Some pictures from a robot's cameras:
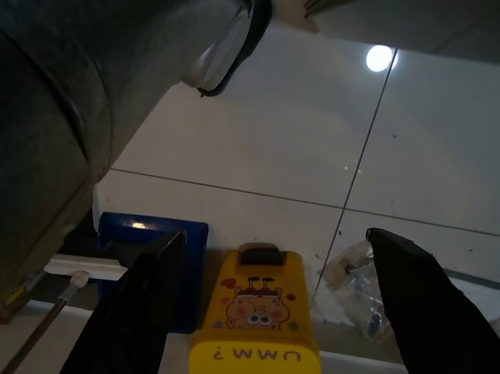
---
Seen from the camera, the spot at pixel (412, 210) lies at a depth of 0.701 metres.
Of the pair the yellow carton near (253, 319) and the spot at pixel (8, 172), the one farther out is the yellow carton near (253, 319).
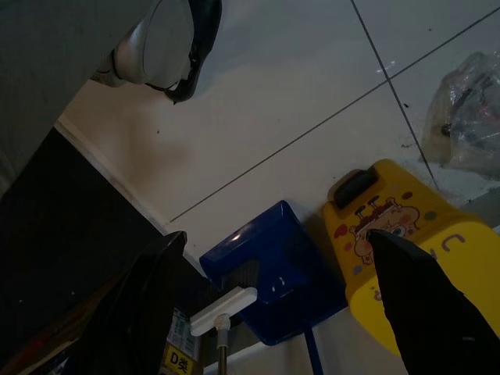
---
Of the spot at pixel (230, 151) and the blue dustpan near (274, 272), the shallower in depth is the spot at pixel (230, 151).
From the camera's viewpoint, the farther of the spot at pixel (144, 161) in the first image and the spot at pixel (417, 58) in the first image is the spot at pixel (144, 161) in the first image.
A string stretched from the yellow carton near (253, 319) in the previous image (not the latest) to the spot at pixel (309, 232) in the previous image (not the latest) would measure 0.256 metres.
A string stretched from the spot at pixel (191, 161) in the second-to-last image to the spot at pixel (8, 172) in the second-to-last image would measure 0.605 metres.
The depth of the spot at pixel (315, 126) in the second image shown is 0.647 metres.
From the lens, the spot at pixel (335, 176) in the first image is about 0.688 metres away.
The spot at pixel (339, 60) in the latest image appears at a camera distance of 0.594 metres.
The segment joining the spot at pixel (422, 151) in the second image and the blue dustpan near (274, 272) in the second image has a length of 0.442 metres.
